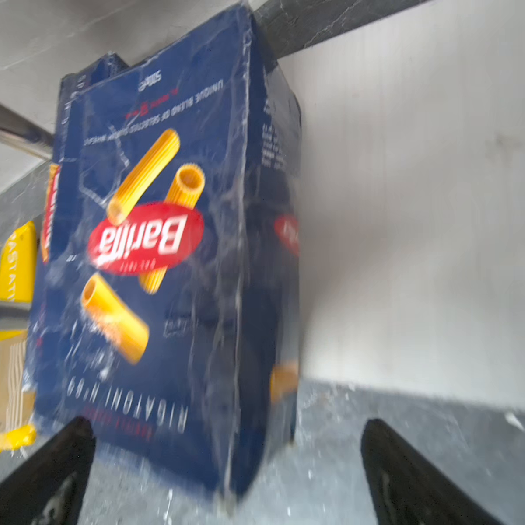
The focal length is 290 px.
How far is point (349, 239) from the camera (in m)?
0.17
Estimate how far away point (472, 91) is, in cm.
14.7
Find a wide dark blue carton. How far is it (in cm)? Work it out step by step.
Position in the image: (164, 341)
Opposite edges: (157, 472), (174, 43)
Size in pixels = sqrt((174 - 157)^2 + (472 - 43)^2) = 429 px
True size ≈ 19.6 cm
Distance = focal length * true size / size in pixels = 290 * 19.6 / 429 = 13.2 cm
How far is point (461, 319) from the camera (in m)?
0.14
